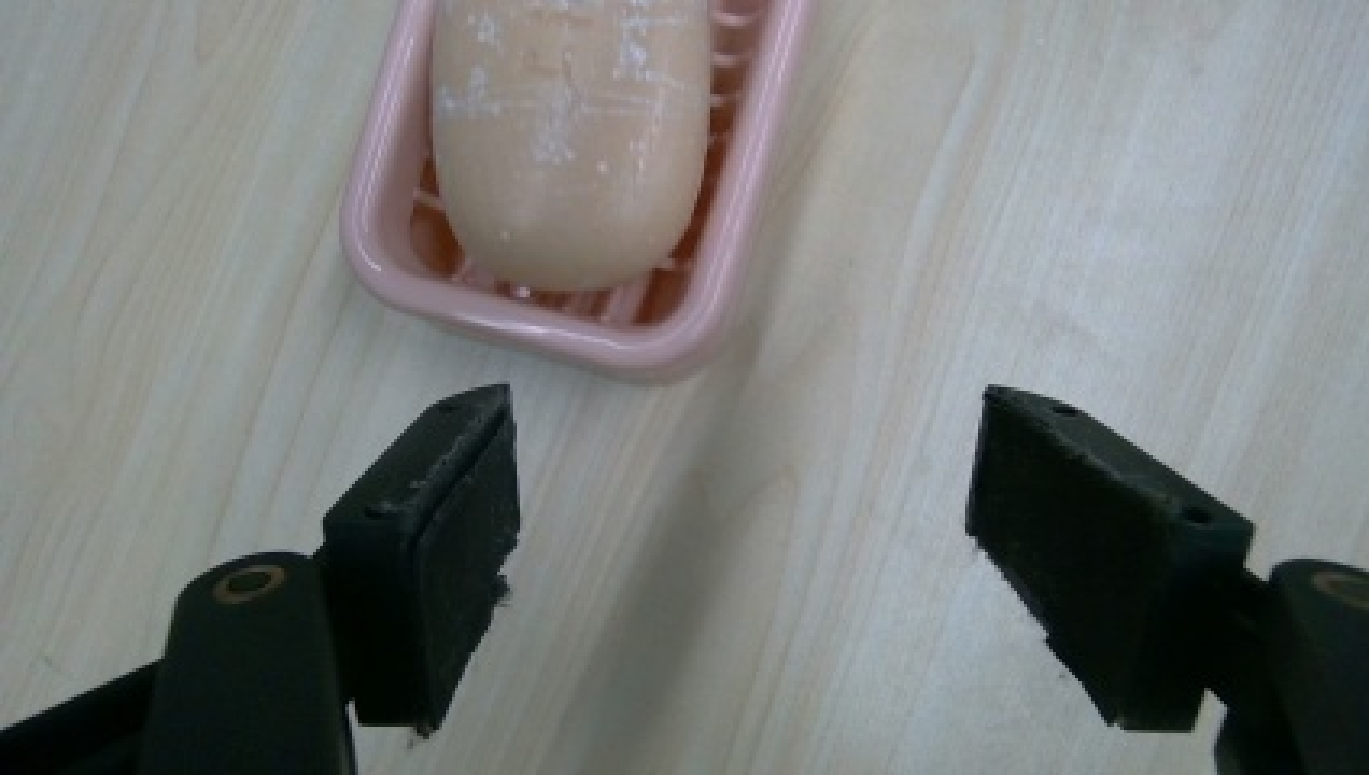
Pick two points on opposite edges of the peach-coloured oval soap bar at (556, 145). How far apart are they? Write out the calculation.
Real size ≈ 5.4 cm
Opposite edges: (434, 145), (705, 145)
Size in the image = 705 - 434 = 271 px
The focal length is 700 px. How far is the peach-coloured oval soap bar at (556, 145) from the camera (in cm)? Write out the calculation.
Distance = focal length * real size / size in the image = 700 * 5.4 / 271 = 13.9 cm
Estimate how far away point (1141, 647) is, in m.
0.07
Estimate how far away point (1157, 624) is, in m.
0.07
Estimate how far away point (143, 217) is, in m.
0.18
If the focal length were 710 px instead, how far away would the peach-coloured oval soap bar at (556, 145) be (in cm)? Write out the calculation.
Distance = focal length * real size / size in the image = 710 * 5.4 / 271 = 14.1 cm
